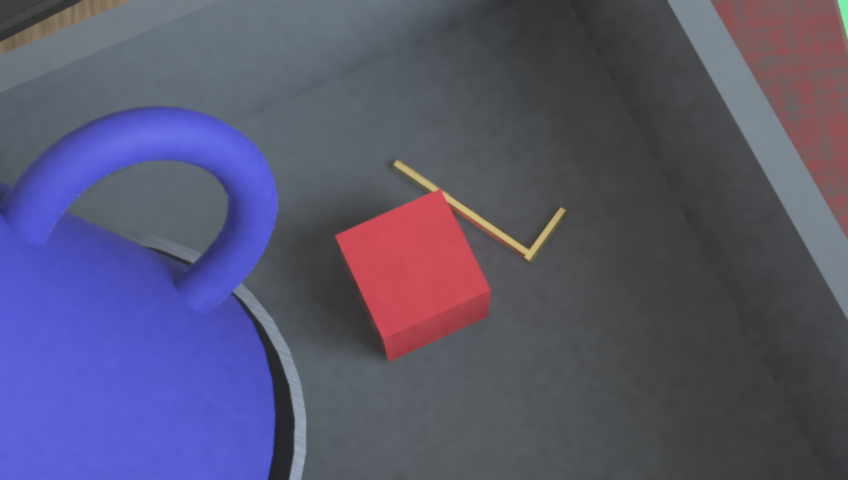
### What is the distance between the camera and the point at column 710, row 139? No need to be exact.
330mm

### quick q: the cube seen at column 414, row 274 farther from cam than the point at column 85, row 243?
yes

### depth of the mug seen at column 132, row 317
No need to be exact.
256mm

